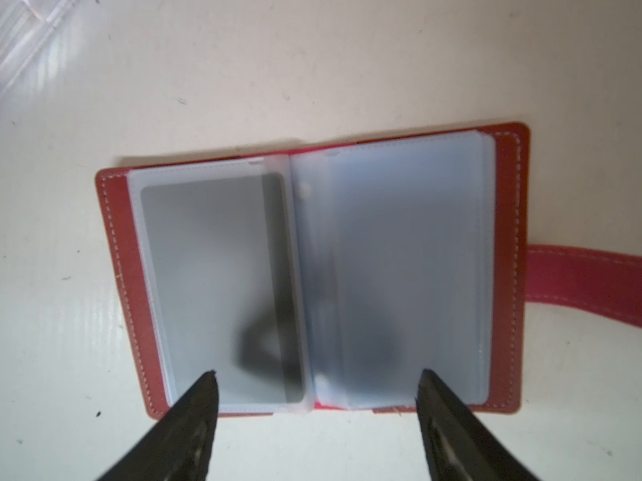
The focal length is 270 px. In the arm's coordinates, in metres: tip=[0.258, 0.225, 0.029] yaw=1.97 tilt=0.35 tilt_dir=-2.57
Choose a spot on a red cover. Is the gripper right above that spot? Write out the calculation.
Red cover: at (512, 134)
Where the gripper would land: (317, 360)
Offset right in the picture ≈ 0.069 m
Offset up in the picture ≈ 0.085 m
Picture right, in the arm's axes = (cos(yaw), sin(yaw)) = (cos(1.97), sin(1.97)) = (-0.389, 0.921)
Picture up, in the arm's axes = (-sin(yaw), cos(yaw)) = (-0.921, -0.389)
Move = offset right * picture right + offset up * picture up = 0.069 * (-0.389, 0.921) + 0.085 * (-0.921, -0.389) = (-0.105, 0.030) m
Target = tip + move = (0.258, 0.225) + (-0.105, 0.030) = (0.153, 0.255) m
Length of the move = sqrt((-0.105)^2 + 0.030^2) = 0.109 m
Lined up (within 0.02 m)? 0.109 >= 0.02, so no
